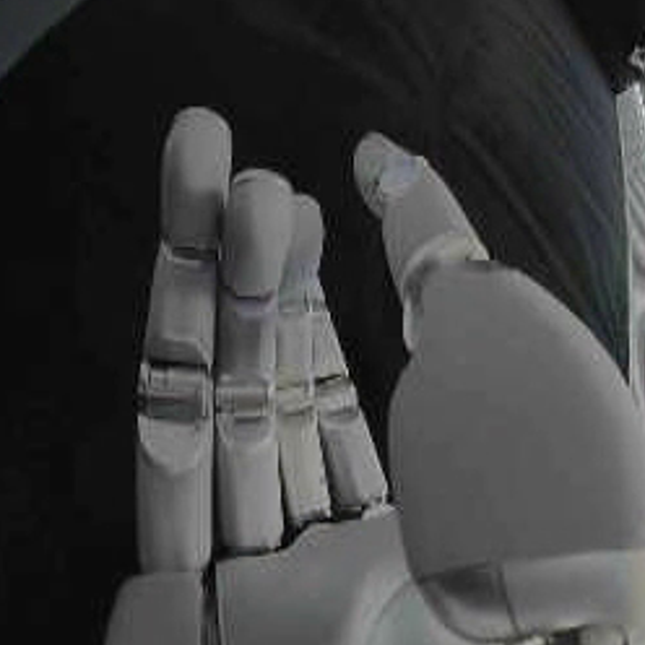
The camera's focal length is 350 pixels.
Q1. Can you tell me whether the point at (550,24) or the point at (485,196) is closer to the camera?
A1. the point at (485,196)

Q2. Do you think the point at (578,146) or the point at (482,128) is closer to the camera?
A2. the point at (482,128)

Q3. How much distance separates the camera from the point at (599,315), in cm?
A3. about 121.3 cm

